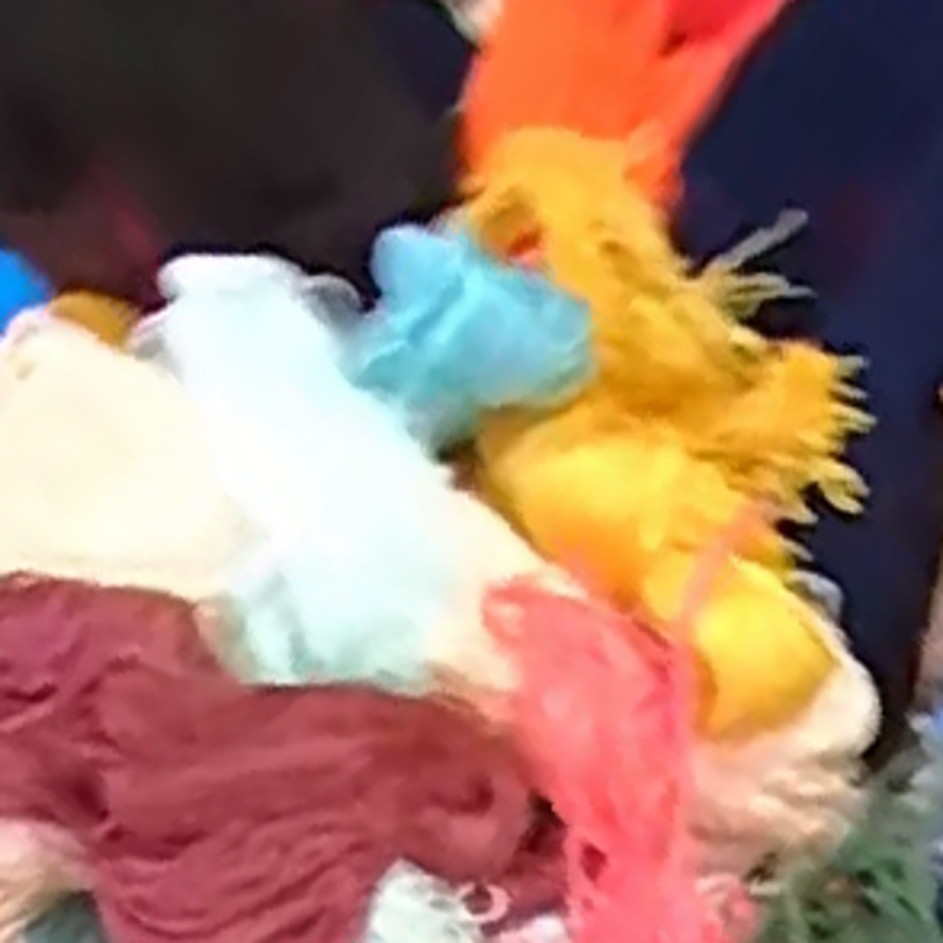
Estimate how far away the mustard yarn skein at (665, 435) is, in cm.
74.9
